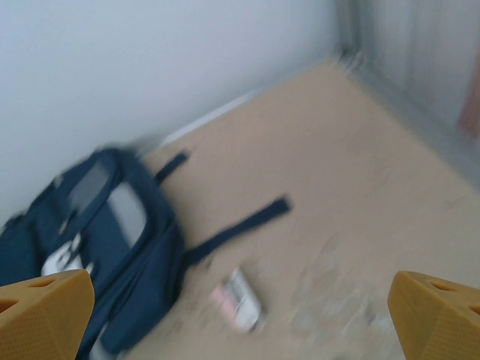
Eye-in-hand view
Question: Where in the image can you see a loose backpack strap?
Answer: (240, 225)

